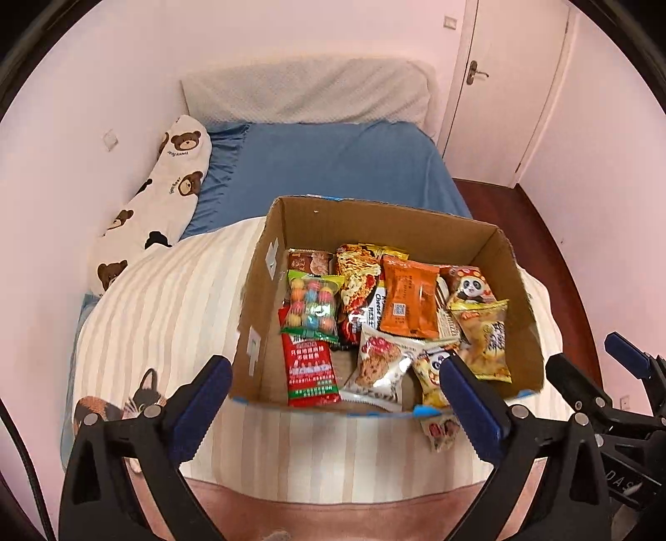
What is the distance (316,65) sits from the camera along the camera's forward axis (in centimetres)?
103.6

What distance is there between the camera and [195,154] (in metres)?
1.095

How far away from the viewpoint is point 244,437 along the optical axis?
26.0 centimetres

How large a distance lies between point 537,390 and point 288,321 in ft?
1.100

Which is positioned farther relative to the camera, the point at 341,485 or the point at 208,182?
the point at 208,182

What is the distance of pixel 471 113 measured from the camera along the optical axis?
1493 millimetres

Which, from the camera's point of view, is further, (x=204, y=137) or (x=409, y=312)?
(x=204, y=137)

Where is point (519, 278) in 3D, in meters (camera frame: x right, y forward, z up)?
(0.263, 0.294, 0.002)

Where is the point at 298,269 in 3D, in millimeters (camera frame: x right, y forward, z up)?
(-55, 370, 15)

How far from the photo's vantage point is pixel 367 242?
1.276 ft

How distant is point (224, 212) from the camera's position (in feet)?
3.094

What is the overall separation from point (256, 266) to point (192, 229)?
0.849 m

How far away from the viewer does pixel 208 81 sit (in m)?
1.064

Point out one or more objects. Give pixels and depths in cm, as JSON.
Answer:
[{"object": "cardboard box", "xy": [421, 224], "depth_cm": 35.2}, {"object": "red packet", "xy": [310, 370], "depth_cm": 30.5}, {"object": "orange packet", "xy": [410, 303], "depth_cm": 31.7}, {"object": "cookie packet", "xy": [381, 366], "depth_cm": 28.8}, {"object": "bear-print pillow", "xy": [167, 183], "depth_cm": 98.7}, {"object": "striped blanket", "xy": [167, 308], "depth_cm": 33.6}]

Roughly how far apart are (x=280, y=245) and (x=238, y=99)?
145.1cm

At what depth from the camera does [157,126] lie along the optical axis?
3.279 feet

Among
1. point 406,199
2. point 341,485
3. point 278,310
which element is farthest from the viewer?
point 406,199

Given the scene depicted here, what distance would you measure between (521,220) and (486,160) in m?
0.648
